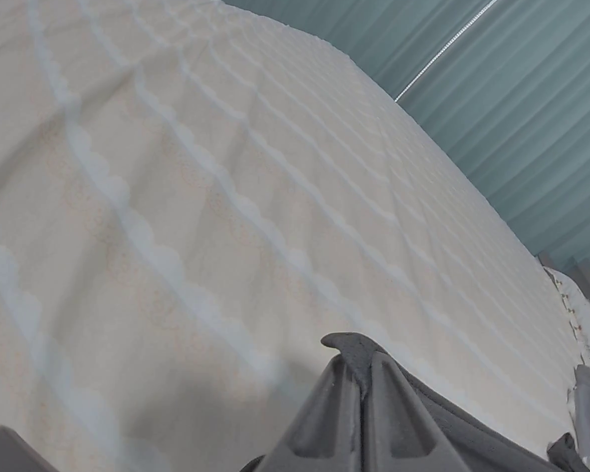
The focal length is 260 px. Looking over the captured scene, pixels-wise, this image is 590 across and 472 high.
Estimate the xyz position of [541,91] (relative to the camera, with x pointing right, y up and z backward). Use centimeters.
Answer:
(119.1, 73.9, -79.9)

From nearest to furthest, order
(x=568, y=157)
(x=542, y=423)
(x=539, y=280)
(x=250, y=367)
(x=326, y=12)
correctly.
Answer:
1. (x=250, y=367)
2. (x=542, y=423)
3. (x=539, y=280)
4. (x=568, y=157)
5. (x=326, y=12)

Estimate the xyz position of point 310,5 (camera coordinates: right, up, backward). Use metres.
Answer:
(0.014, 1.332, -1.195)

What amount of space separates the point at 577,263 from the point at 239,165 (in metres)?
2.05

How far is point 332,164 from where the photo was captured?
1.019ft

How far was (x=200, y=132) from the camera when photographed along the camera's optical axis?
220mm

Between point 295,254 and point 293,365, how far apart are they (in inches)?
3.22

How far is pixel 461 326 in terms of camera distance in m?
0.25

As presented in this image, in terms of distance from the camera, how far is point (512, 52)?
2.606ft

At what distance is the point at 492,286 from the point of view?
38.7 cm

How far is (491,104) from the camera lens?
97.7 cm

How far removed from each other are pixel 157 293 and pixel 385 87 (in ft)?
4.84

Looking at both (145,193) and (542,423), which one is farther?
(542,423)

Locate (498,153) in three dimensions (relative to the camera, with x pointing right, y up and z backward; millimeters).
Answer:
(1068, 447, -1065)

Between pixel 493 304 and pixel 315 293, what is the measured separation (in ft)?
1.16

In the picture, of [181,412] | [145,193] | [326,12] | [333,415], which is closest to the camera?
[333,415]

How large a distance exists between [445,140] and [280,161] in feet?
4.32

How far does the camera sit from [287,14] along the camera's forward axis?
1287 millimetres

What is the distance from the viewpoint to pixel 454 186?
66.2 cm

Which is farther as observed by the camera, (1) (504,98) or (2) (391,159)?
(1) (504,98)

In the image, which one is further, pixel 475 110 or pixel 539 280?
pixel 475 110

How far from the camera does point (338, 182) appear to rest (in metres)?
0.29

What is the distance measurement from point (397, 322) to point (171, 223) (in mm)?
192
